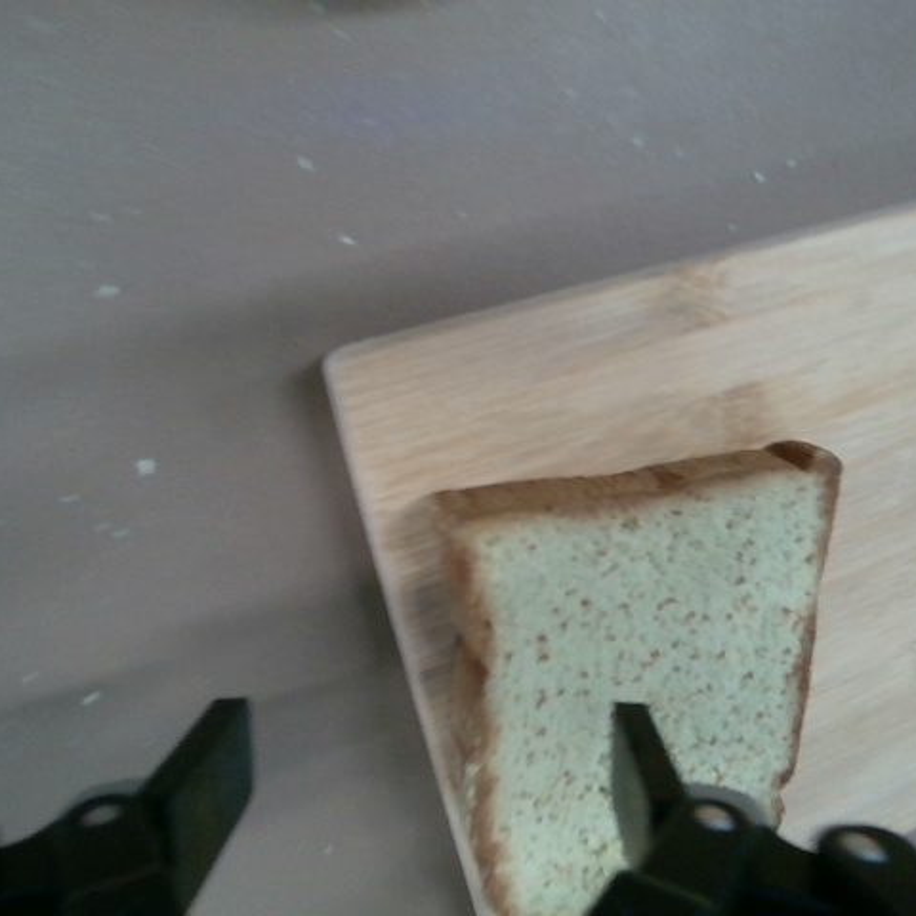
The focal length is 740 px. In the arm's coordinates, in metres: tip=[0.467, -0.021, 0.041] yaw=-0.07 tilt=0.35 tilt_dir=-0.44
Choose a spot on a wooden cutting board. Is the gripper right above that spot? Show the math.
Wooden cutting board: pixel (634, 365)
Spot straight below the gripper: (397, 647)
Offset right in the picture ~ 0.066 m
Offset up in the picture ~ 0.074 m
Picture right, in the arm's axes = (cos(yaw), sin(yaw)) = (cos(-0.07), sin(-0.07)) = (0.998, -0.070)
Picture up, in the arm's axes = (-sin(yaw), cos(yaw)) = (0.070, 0.998)
Move = offset right * picture right + offset up * picture up = 0.066 * (0.998, -0.070) + 0.074 * (0.070, 0.998) = (0.071, 0.069) m
New position = tip + move = (0.467, -0.021) + (0.071, 0.069) = (0.538, 0.048) m
Distance to move = sqrt(0.071**2 + 0.069**2) = 0.099 m
Lined up (within 0.02 m)? 0.099 >= 0.02, so no
